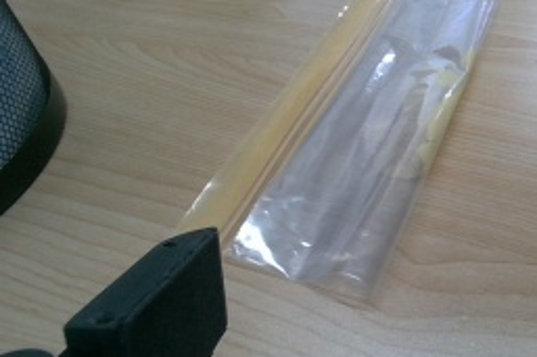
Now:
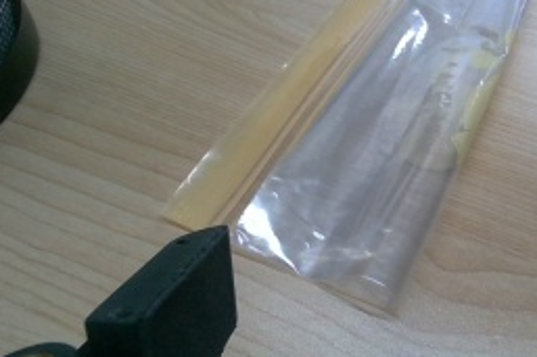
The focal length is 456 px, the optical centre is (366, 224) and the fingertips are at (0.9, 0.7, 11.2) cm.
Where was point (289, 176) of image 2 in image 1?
[278, 196]
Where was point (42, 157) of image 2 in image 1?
[72, 200]
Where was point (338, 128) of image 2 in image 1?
[320, 151]
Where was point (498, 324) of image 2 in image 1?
[464, 306]
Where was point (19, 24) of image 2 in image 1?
[49, 92]
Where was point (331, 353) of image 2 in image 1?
[318, 342]
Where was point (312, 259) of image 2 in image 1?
[300, 264]
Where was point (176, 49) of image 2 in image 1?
[180, 98]
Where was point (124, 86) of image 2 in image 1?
[137, 135]
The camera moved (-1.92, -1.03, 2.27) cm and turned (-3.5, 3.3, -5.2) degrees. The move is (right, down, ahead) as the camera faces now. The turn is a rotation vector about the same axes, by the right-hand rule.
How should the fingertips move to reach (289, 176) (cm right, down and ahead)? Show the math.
In image 1: (278, 196)
Lens distortion: small
Corrected for the turn = (278, 196) rotated by (3.5, -3.3, 5.2) degrees = (254, 158)
Disparity in x = 254 - 289 = -35 px
Pixels from centre = 254 - 366 = -112 px
Depth = (focal length × move right - pixels from centre × move ahead) / disparity = (456 × (-1.92) - (-112) × 2.27) / (-35) = (-875.52 - (-254.24)) / (-35) = -621.28 / (-35) = 17.8 cm
Right of the camera = (x - centre x) × depth / focal length = (289 - 366) × 17.8 / 456 = -3.0 cm
Down from the camera = (y - centre y) × depth / focal length = (176 - 224) × 17.8 / 456 = -1.9 cm
From the fingertips = (right, down, depth) - fingertips = (-3.0, -1.9, 17.8) - (0.9, 0.7, 11.2) = (-3.9, -2.6, 6.6) cm
If I closed now, would that point be between the fingertips? no
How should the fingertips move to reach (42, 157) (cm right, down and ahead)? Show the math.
In image 1: (72, 200)
Lens distortion: small
Corrected for the turn = (72, 200) rotated by (3.5, -3.3, 5.2) degrees = (36, 141)
Disparity in y = 141 - 157 = -16 px
Pixels from centre = 141 - 224 = -83 px
Depth = (focal length × move down - pixels from centre × move ahead) / disparity = (456 × (-1.03) - (-83) × 2.27) / (-16) = (-469.68 - (-188.41)) / (-16) = -281.27 / (-16) = 17.6 cm
Right of the camera = (x - centre x) × depth / focal length = (42 - 366) × 17.6 / 456 = -12.5 cm
Down from the camera = (y - centre y) × depth / focal length = (157 - 224) × 17.6 / 456 = -2.6 cm
From the fingertips = (right, down, depth) - fingertips = (-12.5, -2.6, 17.6) - (0.9, 0.7, 11.2) = (-13.4, -3.3, 6.4) cm
If I closed now, would that point be between the fingertips? no
